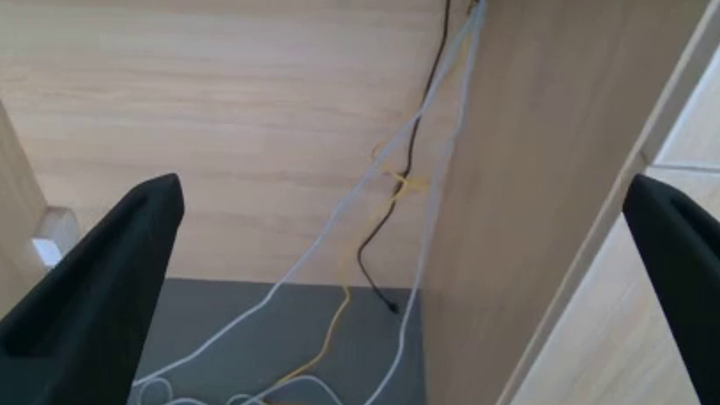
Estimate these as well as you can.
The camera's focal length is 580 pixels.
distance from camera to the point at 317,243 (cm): 122.0
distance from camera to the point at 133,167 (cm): 109.1
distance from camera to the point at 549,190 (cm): 56.1
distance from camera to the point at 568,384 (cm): 59.8
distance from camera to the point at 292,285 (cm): 129.4
